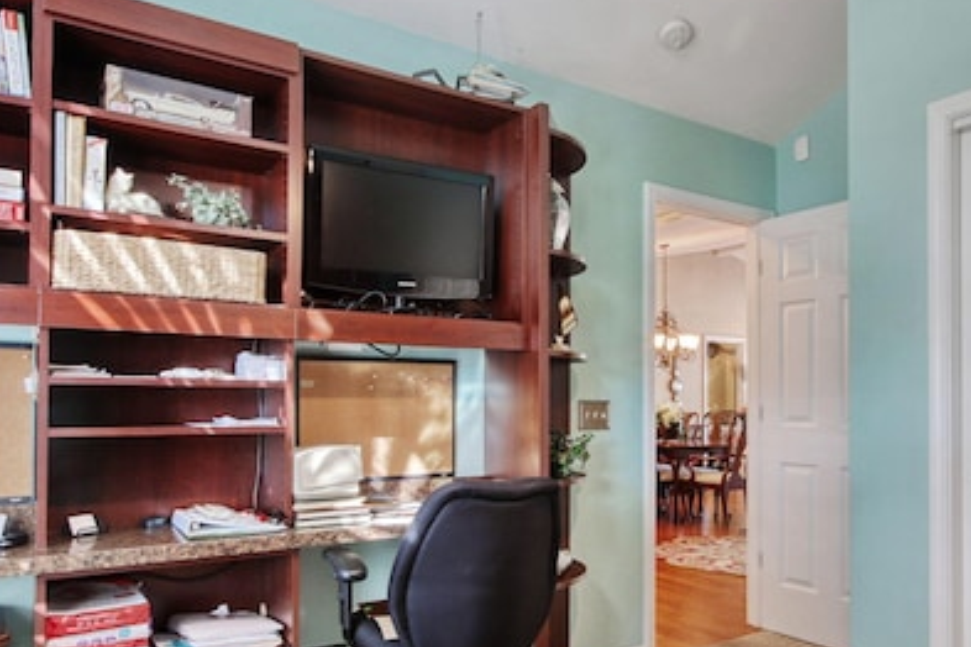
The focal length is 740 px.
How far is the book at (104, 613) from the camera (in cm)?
202.9
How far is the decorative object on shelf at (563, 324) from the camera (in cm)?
307.6
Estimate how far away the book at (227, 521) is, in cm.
214.3
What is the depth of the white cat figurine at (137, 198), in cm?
212.3
